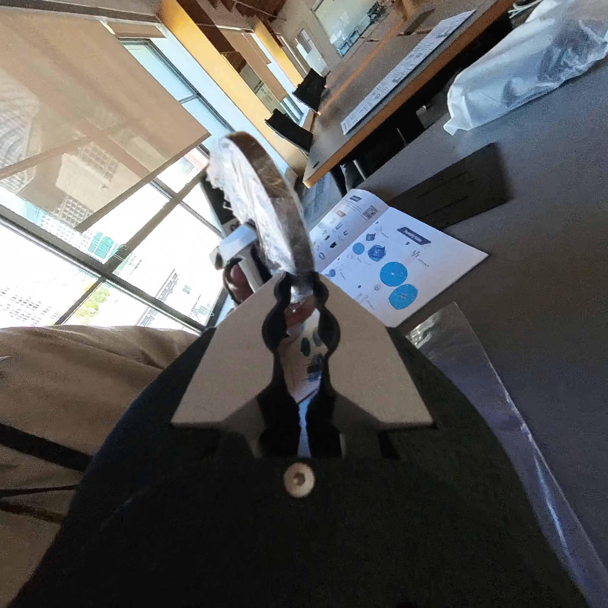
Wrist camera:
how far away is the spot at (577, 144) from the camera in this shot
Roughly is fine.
I'd estimate 25 centimeters.
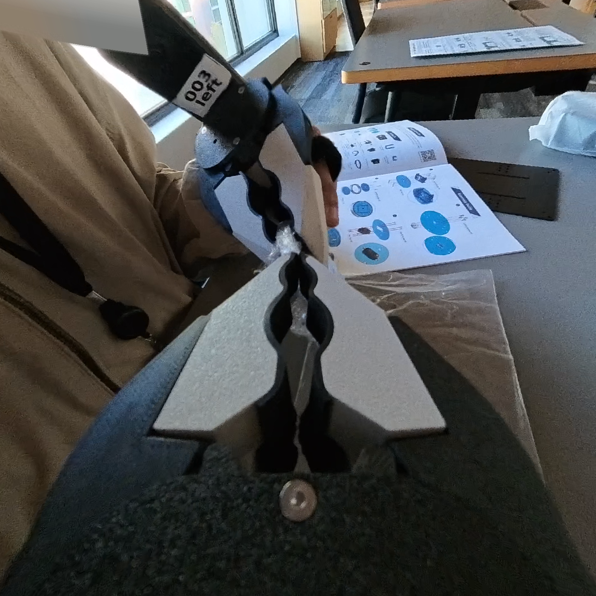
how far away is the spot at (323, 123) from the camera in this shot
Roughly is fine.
I'd estimate 263 centimeters.
